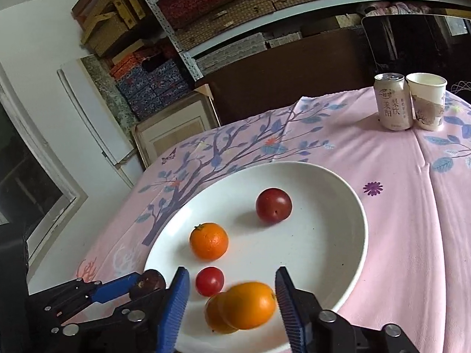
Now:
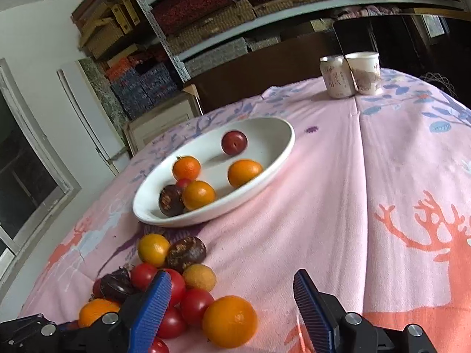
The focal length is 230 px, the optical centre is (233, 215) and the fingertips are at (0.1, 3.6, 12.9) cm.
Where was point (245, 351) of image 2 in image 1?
out of view
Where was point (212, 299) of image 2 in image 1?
out of view
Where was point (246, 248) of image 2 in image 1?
out of view
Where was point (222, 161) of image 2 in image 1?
[258, 229]
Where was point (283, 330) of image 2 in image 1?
out of view
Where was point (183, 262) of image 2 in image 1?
out of view
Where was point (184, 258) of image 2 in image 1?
out of view
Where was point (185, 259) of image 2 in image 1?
out of view
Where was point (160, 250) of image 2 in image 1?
out of view
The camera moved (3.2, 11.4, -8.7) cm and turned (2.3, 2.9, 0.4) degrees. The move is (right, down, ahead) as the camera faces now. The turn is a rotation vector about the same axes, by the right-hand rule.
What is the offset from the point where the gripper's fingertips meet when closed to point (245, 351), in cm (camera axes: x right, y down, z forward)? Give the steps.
In image 1: out of view, so can't triangulate
Depth ≈ 13.5 cm
Right of the camera ≈ 0.8 cm
Down from the camera ≈ 9.2 cm
Offset = (right, down, depth) - fingertips = (0.8, 9.2, 13.5) - (0.1, 3.6, 12.9) = (0.7, 5.6, 0.6) cm
Is that point where the fingertips would close? no
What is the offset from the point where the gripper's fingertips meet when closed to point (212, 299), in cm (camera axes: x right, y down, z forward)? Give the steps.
In image 1: out of view, so can't triangulate
Depth ≈ 16.4 cm
Right of the camera ≈ -1.5 cm
Down from the camera ≈ 6.4 cm
Offset = (right, down, depth) - fingertips = (-1.5, 6.4, 16.4) - (0.1, 3.6, 12.9) = (-1.6, 2.8, 3.5) cm
Is that point where the fingertips would close? no
